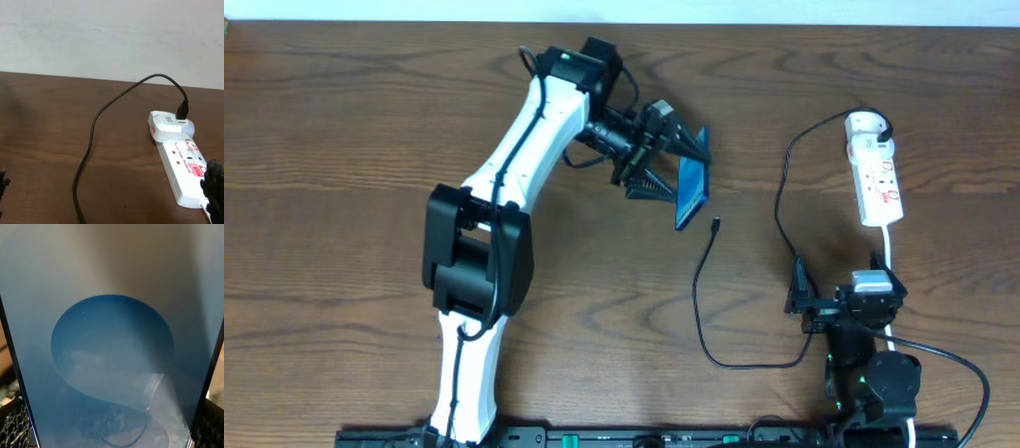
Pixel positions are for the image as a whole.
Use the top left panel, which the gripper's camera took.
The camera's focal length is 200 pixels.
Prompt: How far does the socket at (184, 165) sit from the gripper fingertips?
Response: approximately 23.5 centimetres

